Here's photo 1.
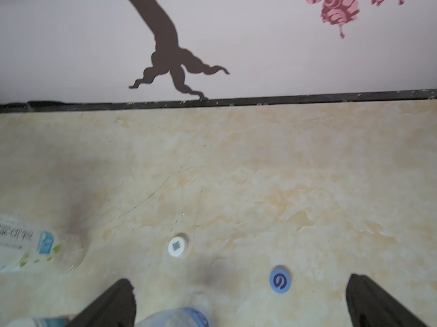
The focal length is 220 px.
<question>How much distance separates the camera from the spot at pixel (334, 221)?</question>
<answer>35.0 cm</answer>
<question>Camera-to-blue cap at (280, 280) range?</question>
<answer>32.8 cm</answer>
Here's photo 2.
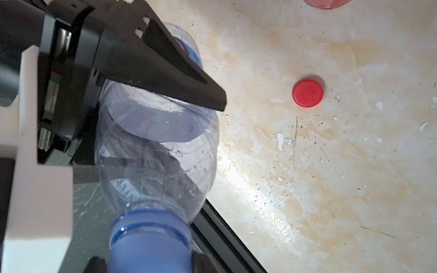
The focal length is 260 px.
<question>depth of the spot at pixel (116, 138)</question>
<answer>12.6 cm</answer>
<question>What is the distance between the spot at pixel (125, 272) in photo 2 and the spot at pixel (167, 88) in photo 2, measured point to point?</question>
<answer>8.4 cm</answer>
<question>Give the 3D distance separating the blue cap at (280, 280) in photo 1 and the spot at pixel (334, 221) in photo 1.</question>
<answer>12.3 cm</answer>
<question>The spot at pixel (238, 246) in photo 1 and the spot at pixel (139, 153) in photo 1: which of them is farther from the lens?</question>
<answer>the spot at pixel (139, 153) in photo 1</answer>
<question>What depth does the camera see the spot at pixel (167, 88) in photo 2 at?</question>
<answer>13.4 cm</answer>
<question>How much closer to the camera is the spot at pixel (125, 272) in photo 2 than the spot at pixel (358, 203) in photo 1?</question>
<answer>27.2 cm</answer>
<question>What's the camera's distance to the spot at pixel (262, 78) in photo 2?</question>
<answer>36.0 cm</answer>
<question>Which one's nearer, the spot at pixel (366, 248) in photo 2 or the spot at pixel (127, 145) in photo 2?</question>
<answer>the spot at pixel (127, 145) in photo 2</answer>
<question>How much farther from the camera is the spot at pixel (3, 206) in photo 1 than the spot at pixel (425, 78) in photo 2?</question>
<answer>19.1 cm</answer>
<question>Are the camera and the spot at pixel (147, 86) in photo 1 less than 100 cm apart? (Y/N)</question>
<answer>Y</answer>
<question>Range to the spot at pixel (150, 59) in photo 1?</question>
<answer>50.4 cm</answer>
